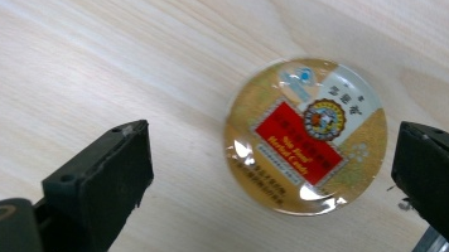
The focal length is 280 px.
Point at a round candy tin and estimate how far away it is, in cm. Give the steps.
Location: (305, 136)
Edge pixels: (225, 136), (386, 136)
Apparent size = 386 − 225 = 161 px
Real size ≈ 7.0 cm
Distance = focal length × real size ÷ apparent size = 280 × 7.0 ÷ 161 = 12.2 cm
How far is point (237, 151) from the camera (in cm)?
12.0
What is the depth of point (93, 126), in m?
0.14
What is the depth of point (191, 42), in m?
0.14
